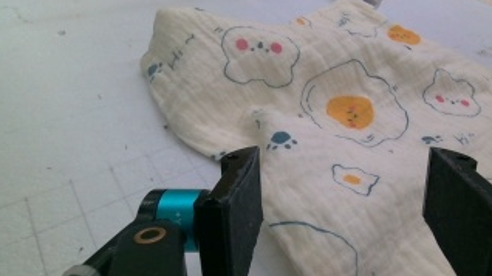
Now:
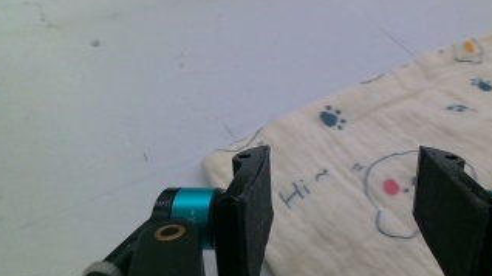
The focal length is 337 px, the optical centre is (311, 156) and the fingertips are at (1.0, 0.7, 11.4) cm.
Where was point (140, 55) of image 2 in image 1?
[97, 40]
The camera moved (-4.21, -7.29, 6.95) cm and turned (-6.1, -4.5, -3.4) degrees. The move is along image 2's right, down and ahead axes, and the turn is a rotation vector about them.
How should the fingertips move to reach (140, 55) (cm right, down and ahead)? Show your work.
In image 1: (97, 40)
Lens distortion: small
Without the rotation = (97, 40) rotated by (6.1, 4.5, 3.4) degrees = (132, -7)
Disparity in y = -7 - 55 = -62 px
Pixels from centre = -7 - 156 = -163 px
Depth = (focal length × move down - pixels from centre × move ahead) / disparity = (337 × (-7.29) - (-163) × 6.95) / (-62) = (-2456.73 - (-1132.85)) / (-62) = -1323.88 / (-62) = 21.4 cm
Right of the camera = (x - centre x) × depth / focal length = (140 - 311) × 21.4 / 337 = -10.9 cm
Down from the camera = (y - centre y) × depth / focal length = (55 - 156) × 21.4 / 337 = -6.4 cm
Offset = (right, down, depth) - fingertips = (-10.9, -6.4, 21.4) - (1.0, 0.7, 11.4) = (-11.9, -7.1, 10.0) cm
Between the fingers? no
